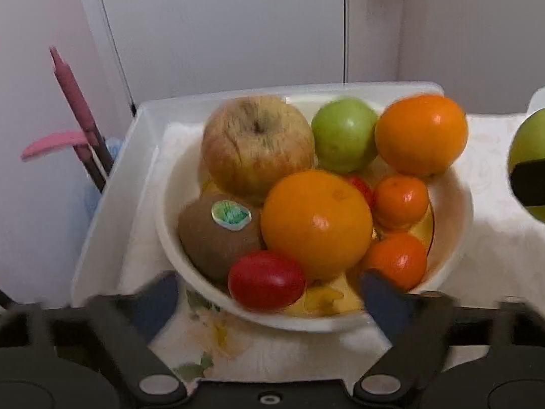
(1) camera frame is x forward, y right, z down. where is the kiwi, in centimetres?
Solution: [19.1, -3.0, 2.9]
